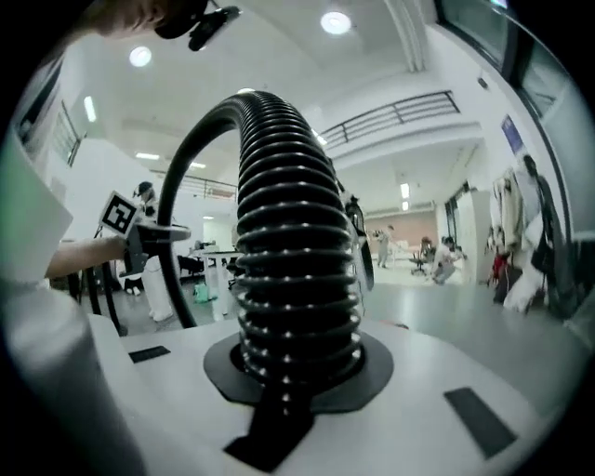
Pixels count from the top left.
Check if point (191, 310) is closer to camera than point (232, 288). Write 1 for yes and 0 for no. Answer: 1
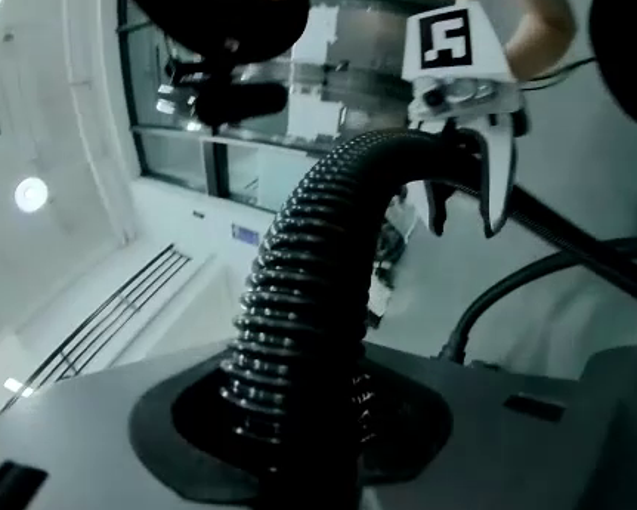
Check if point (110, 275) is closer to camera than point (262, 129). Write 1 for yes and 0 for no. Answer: 0
